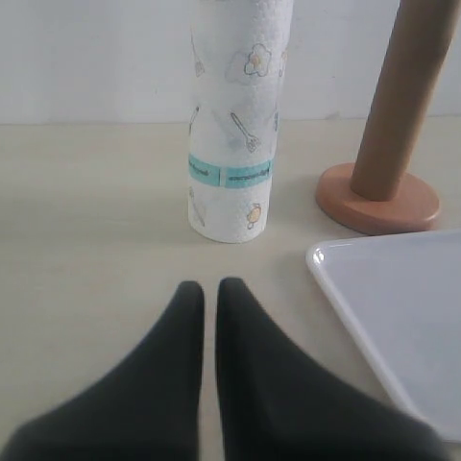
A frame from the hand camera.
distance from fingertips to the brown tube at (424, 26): 36.3 cm
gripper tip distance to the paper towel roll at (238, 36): 27.7 cm
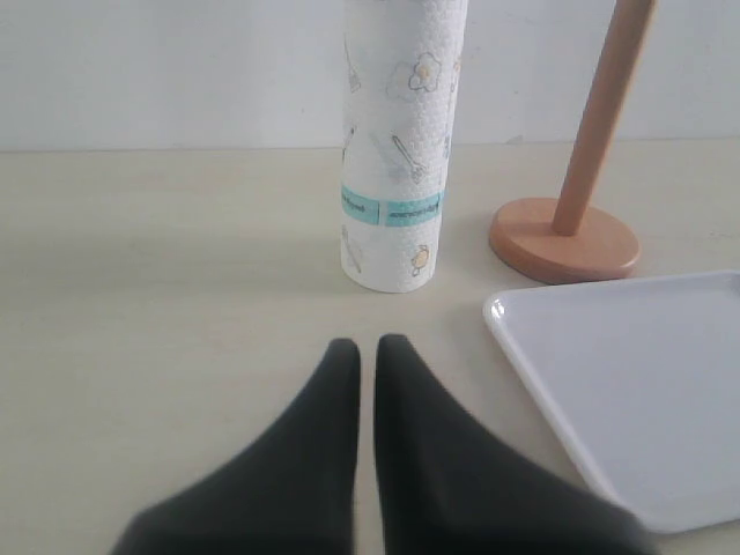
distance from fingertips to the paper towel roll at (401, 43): 27.6 cm
